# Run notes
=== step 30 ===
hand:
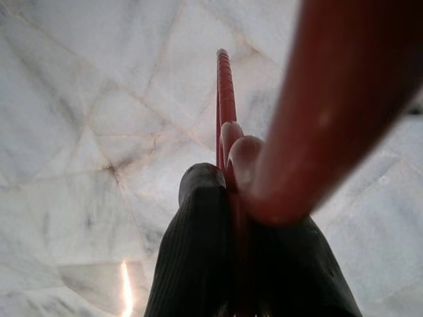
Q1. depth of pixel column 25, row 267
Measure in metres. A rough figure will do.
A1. I'd say 0.93 m.

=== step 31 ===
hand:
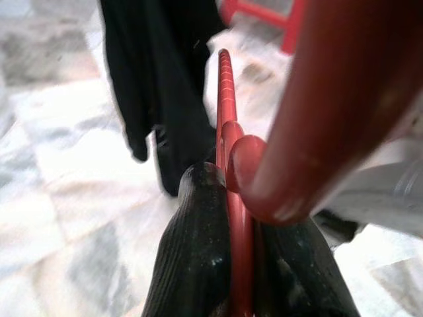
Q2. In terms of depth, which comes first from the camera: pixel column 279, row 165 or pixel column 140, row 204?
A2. Should be pixel column 279, row 165.

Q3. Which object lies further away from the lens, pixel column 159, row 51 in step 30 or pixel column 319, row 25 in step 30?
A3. Pixel column 159, row 51 in step 30 is deeper.

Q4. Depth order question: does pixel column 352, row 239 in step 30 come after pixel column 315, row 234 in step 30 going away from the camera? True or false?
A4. True

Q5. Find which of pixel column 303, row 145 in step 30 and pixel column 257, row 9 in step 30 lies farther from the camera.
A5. Pixel column 257, row 9 in step 30 is deeper.

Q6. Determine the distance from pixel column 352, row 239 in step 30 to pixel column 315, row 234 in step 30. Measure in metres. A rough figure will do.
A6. Straight line: 0.71 m.

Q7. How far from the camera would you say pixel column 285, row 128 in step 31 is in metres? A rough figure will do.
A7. Its depth is about 0.07 m.

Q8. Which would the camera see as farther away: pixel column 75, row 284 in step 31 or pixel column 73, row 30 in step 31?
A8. Pixel column 73, row 30 in step 31 is farther.

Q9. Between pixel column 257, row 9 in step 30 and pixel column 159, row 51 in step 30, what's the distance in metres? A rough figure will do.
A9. Around 0.23 m.

